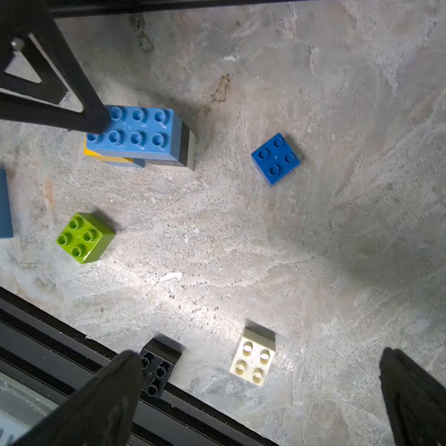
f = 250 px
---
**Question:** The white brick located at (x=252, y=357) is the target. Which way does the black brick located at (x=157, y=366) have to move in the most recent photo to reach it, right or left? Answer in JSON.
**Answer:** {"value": "right"}

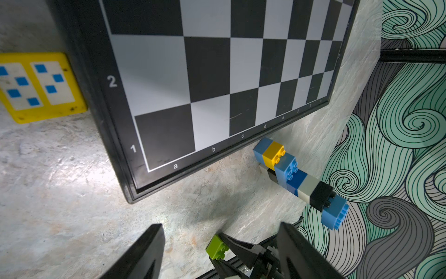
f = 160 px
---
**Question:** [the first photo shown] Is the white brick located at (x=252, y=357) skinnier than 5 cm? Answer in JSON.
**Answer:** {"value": true}

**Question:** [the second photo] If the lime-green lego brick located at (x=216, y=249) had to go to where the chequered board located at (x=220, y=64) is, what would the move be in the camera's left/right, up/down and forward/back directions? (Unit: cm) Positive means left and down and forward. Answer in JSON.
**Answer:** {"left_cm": -1, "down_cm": -23, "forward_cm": -15}

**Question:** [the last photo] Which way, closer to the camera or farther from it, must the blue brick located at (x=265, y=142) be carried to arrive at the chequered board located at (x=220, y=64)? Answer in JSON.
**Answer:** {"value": "closer"}

